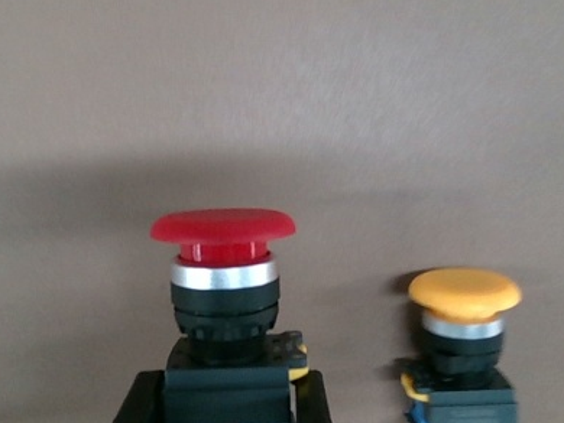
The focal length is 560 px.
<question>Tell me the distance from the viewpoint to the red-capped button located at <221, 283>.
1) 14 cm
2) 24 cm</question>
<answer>1)</answer>
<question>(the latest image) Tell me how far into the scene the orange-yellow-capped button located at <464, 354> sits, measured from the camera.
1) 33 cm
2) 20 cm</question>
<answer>2)</answer>
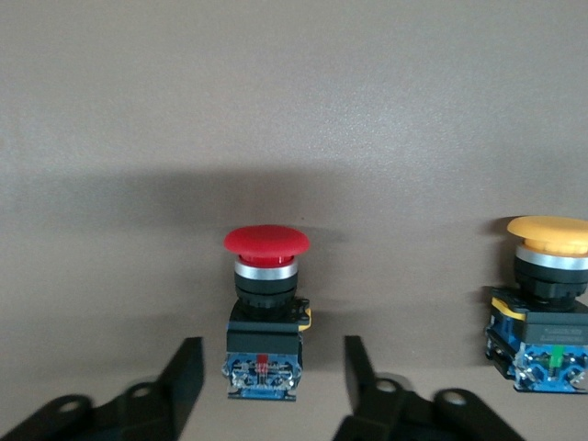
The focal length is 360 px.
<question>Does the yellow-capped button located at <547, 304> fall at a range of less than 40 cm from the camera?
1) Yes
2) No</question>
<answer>1)</answer>
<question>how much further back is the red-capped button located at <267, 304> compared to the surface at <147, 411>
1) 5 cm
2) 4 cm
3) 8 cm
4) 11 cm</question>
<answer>1)</answer>
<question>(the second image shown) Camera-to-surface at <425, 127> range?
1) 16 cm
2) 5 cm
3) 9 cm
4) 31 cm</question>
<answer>1)</answer>
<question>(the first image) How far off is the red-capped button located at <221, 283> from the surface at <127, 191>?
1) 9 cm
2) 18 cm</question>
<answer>1)</answer>
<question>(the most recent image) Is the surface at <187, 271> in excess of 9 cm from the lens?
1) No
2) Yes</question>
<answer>2)</answer>
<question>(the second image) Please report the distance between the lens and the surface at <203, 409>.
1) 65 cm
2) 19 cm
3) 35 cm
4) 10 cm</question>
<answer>2)</answer>
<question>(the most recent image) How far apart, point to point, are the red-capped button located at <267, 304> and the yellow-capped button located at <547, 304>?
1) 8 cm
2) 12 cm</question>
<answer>2)</answer>
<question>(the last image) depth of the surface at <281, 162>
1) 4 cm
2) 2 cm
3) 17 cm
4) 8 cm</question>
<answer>3)</answer>
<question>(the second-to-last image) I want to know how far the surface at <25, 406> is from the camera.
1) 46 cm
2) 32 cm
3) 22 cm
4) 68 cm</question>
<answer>3)</answer>
